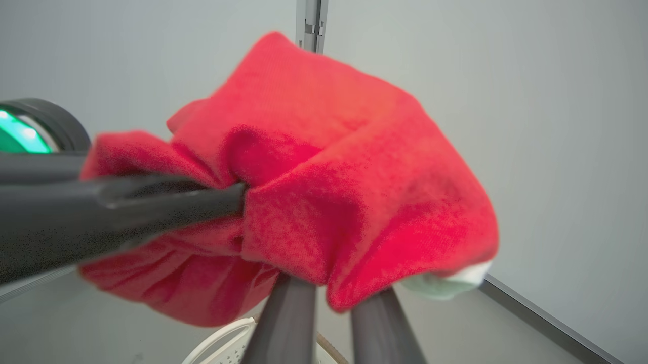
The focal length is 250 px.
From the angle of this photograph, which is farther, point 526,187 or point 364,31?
point 364,31

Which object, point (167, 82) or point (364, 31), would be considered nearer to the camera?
point (167, 82)

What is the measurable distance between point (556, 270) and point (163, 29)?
840 millimetres

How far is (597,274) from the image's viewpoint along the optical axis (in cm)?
42.0

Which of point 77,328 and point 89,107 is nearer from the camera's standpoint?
point 89,107

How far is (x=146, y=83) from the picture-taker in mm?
429

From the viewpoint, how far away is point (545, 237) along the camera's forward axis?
1.515 ft

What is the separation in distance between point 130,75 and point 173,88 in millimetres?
69

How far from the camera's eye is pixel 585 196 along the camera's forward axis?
40.0 cm

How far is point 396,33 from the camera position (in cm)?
52.8

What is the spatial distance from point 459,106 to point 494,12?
161mm

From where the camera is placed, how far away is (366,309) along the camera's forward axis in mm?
61

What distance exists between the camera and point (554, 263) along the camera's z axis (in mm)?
464

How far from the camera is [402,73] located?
21.60 inches

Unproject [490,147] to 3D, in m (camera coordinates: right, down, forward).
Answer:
(0.325, -0.065, 0.479)

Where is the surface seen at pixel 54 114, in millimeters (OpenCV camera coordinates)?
(-121, -30, 106)

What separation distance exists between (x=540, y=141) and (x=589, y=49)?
0.487 feet

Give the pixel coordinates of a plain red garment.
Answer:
(345,177)
